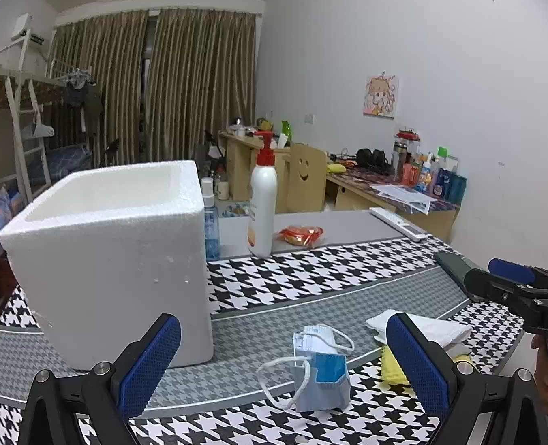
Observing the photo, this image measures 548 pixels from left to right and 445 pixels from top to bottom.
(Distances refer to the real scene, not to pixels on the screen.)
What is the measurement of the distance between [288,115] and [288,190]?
154.2cm

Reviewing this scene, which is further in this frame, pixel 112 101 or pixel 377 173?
pixel 112 101

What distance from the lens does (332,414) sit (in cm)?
16.9

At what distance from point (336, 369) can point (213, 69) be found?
3.939 metres

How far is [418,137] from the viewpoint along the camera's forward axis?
3.951 ft

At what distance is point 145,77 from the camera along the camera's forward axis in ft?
9.500

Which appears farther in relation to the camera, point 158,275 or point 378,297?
point 378,297

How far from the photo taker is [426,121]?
3.743ft

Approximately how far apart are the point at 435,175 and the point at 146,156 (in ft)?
11.738

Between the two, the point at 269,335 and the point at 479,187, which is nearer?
the point at 269,335

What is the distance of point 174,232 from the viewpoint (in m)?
0.149

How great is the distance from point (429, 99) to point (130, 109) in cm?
354.4

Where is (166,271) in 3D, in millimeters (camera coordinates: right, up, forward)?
(-74, -32, 157)

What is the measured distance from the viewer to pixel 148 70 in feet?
9.213

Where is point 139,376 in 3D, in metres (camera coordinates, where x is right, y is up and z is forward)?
(-0.047, -0.051, 0.064)

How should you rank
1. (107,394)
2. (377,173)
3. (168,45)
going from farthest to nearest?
(168,45), (377,173), (107,394)

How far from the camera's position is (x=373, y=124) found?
1.527 meters

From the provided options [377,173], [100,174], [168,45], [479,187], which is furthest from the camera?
[168,45]

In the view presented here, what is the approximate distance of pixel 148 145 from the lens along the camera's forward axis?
3.205m

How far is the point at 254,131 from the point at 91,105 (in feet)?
7.396

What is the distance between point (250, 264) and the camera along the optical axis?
386 millimetres

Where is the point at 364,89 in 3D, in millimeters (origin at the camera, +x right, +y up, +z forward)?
(642, 976, 1540)

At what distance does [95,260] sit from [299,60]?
2838mm
